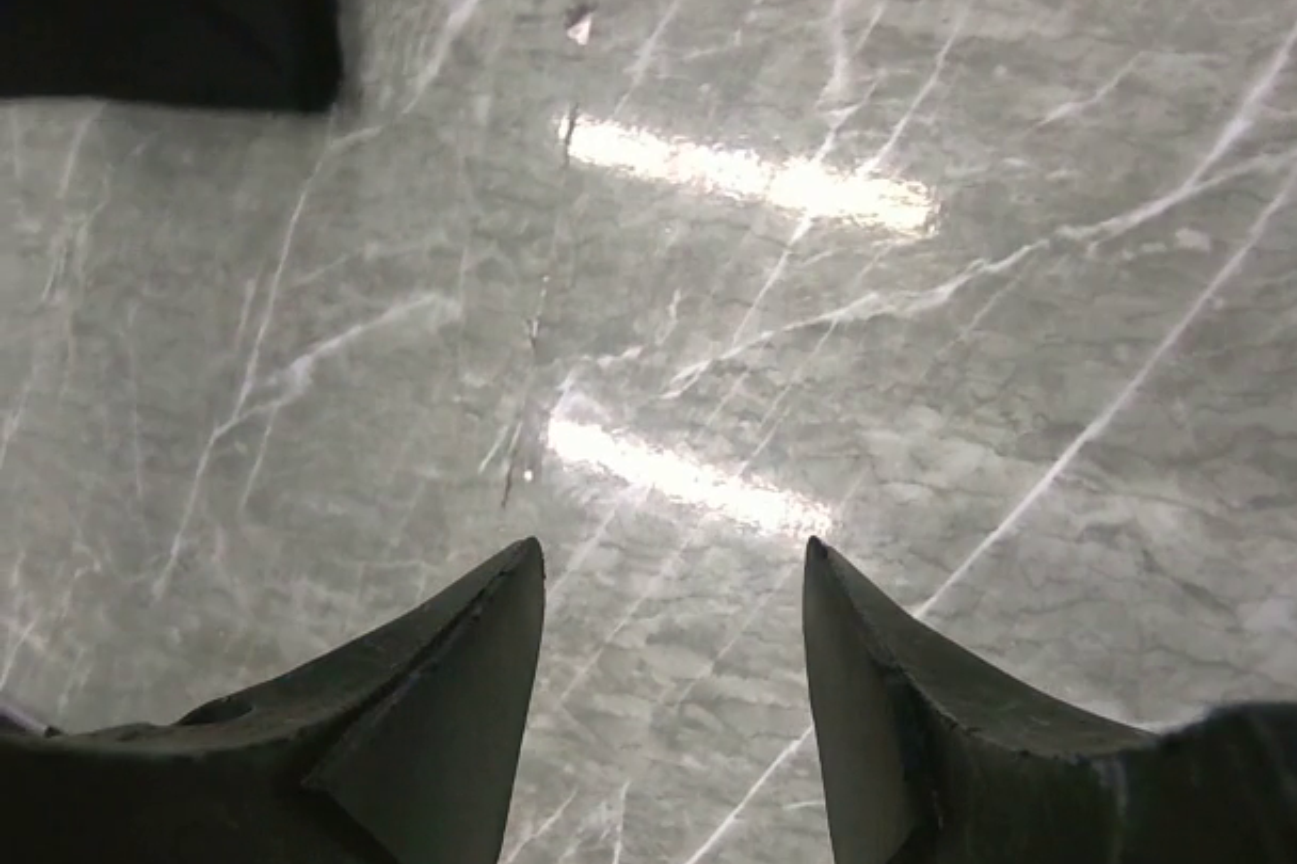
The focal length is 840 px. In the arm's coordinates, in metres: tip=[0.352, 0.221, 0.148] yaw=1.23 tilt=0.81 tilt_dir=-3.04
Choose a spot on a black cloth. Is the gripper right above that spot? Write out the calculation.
Black cloth: pixel (220, 28)
Where the gripper would land: (860, 452)
Gap right in the picture ≈ -0.249 m
Gap up in the picture ≈ 0.156 m
Picture right, in the arm's axes = (cos(yaw), sin(yaw)) = (cos(1.23), sin(1.23)) = (0.334, 0.942)
Picture up, in the arm's axes = (-sin(yaw), cos(yaw)) = (-0.942, 0.334)
Move = gap right × picture right + gap up × picture up = -0.249 × (0.334, 0.942) + 0.156 × (-0.942, 0.334) = (-0.230, -0.182) m
Goal = tip + move = (0.352, 0.221) + (-0.230, -0.182) = (0.122, 0.039) m
Distance to move = √((-0.230)² + (-0.182)²) = 0.293 m
Lined up (within 0.02 m)? 0.293 ≥ 0.02, so no
